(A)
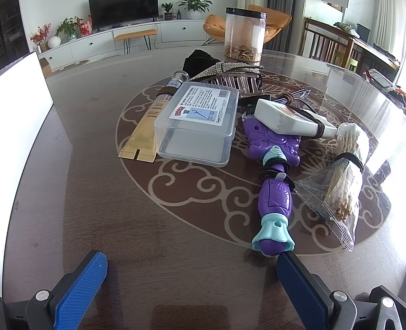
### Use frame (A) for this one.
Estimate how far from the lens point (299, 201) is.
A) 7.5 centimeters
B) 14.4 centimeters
B) 14.4 centimeters

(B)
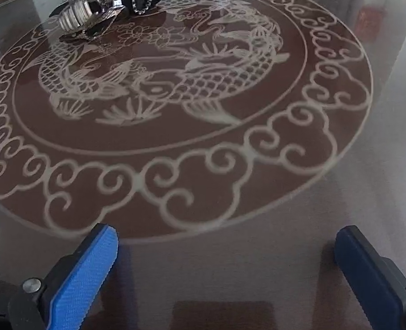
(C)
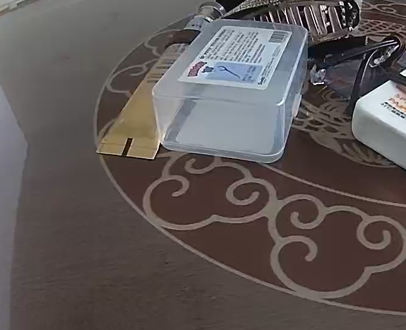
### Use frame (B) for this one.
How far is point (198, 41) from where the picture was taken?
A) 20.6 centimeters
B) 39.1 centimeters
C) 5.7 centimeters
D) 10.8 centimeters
A) 20.6 centimeters

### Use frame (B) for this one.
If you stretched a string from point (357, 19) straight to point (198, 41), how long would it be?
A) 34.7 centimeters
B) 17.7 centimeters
B) 17.7 centimeters

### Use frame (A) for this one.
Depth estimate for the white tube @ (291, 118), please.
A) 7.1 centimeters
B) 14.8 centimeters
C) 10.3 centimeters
B) 14.8 centimeters

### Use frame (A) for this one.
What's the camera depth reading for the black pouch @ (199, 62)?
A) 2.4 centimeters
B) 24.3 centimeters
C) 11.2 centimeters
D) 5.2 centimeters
B) 24.3 centimeters

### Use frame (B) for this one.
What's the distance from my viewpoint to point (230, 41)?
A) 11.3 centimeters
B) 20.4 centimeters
B) 20.4 centimeters

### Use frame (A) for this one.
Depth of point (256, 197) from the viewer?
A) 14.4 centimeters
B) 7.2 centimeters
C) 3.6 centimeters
A) 14.4 centimeters

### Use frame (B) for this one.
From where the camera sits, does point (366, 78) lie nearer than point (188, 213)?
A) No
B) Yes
A) No

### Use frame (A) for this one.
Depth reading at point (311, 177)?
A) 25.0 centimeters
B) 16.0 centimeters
B) 16.0 centimeters

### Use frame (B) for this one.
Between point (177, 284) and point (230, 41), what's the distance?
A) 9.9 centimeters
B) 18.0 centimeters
B) 18.0 centimeters

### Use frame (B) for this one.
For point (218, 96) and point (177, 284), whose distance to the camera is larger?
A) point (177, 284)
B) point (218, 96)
B) point (218, 96)

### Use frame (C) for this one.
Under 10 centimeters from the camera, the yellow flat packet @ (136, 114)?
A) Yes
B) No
B) No

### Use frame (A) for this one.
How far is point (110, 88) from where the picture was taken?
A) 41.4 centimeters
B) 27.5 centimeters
B) 27.5 centimeters

